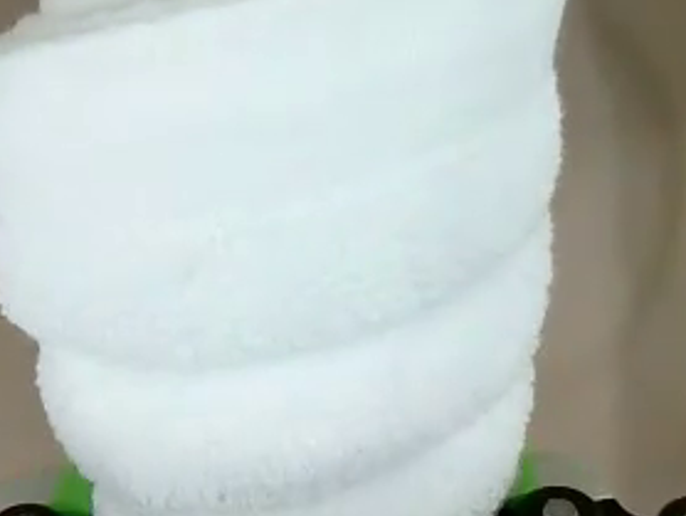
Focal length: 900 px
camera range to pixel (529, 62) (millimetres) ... 94
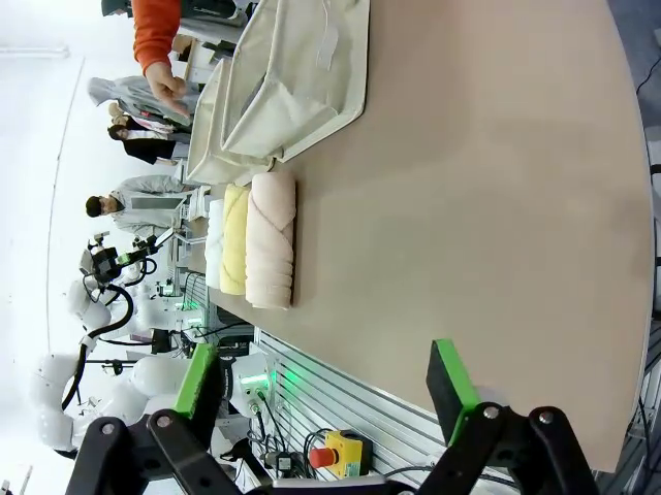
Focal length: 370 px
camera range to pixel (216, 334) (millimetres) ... 2082
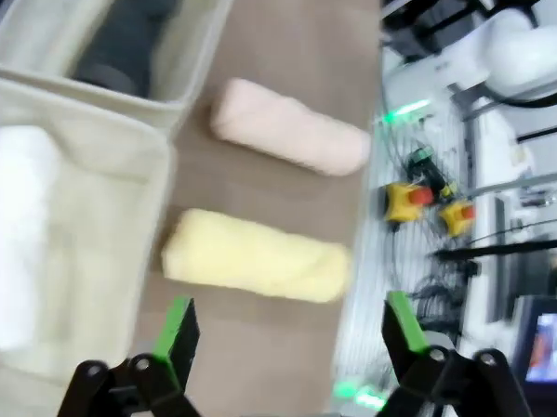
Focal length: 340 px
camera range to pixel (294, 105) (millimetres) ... 403
